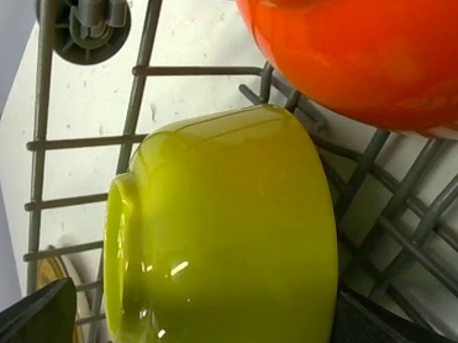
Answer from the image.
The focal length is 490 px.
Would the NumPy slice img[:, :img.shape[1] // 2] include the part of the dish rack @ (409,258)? no
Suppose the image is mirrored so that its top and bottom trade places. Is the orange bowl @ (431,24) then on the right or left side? right
